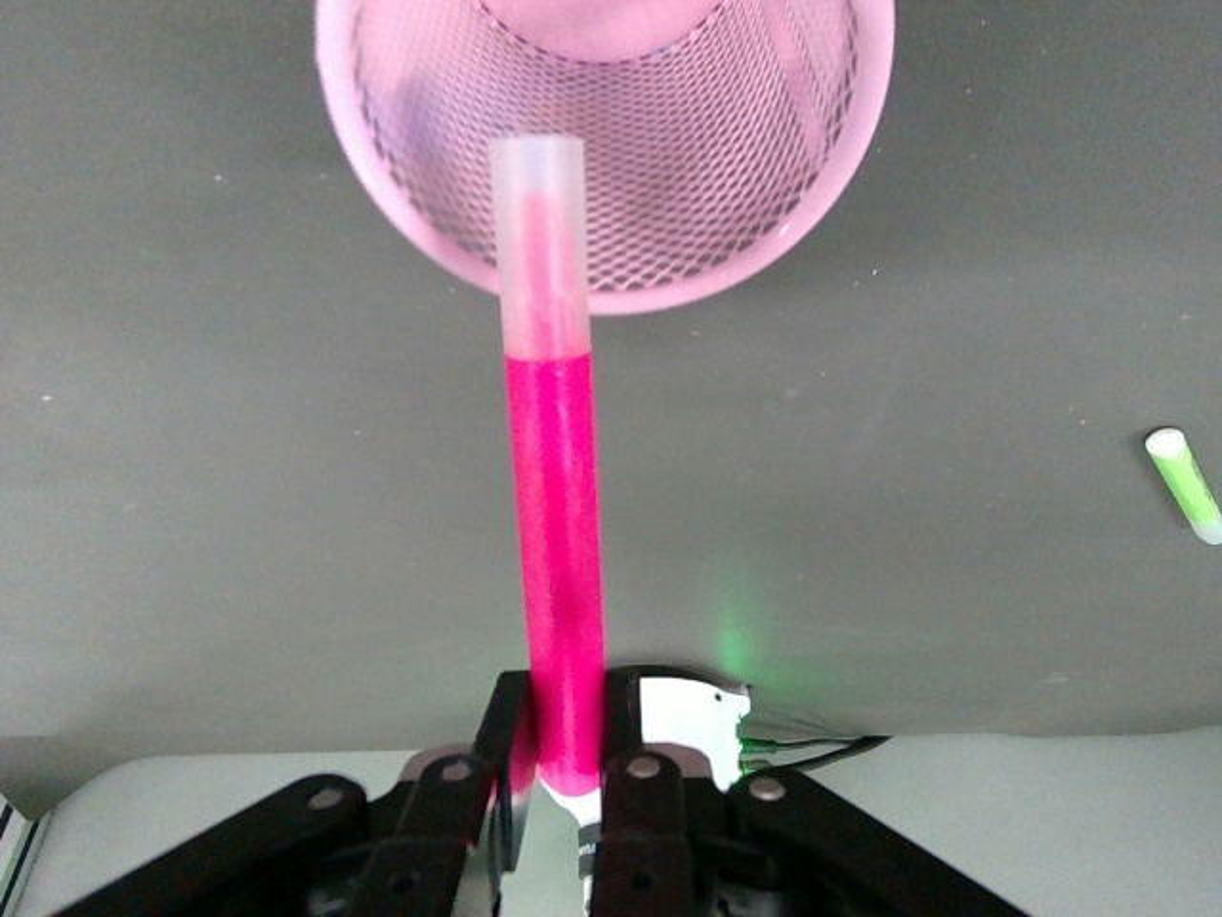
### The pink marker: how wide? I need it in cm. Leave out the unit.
1.4

